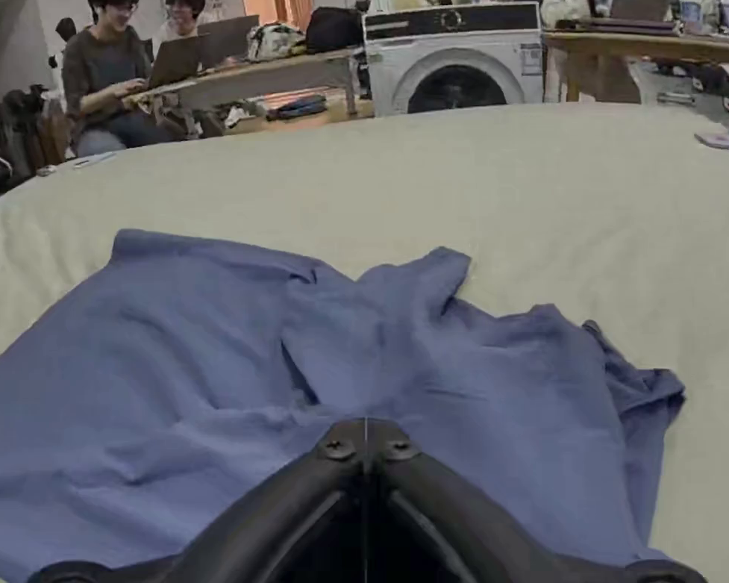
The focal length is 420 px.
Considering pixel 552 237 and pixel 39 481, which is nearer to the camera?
pixel 39 481

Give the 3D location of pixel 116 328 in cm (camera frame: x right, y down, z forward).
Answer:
(-23.3, 4.1, 35.8)

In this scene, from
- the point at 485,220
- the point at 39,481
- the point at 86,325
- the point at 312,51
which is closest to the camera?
the point at 39,481

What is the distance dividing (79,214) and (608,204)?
0.872m

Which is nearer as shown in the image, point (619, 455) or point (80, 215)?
point (619, 455)

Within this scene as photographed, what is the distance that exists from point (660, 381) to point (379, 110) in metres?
1.359

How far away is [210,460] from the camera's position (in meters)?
0.220

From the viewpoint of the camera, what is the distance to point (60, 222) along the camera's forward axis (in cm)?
65.8

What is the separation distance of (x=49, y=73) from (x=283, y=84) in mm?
4377

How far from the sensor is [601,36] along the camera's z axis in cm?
103.5

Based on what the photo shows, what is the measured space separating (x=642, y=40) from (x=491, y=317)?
4.393 feet

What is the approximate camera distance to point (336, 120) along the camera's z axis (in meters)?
1.724

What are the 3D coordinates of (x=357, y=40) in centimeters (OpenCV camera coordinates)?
(-2.6, -88.0, 132.0)

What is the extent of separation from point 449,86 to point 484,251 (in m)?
1.122

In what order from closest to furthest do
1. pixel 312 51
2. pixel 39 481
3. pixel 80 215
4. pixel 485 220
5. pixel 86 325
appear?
pixel 39 481 → pixel 86 325 → pixel 485 220 → pixel 80 215 → pixel 312 51

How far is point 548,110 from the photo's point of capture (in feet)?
3.007

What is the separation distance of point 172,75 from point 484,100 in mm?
1224

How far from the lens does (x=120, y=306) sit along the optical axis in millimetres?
386

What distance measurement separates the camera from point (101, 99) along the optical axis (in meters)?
1.481

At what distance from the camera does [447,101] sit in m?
1.339

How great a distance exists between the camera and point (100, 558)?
0.169 metres

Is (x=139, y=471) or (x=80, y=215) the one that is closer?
(x=139, y=471)

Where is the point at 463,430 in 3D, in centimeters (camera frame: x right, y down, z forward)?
(5.1, 7.4, 21.3)
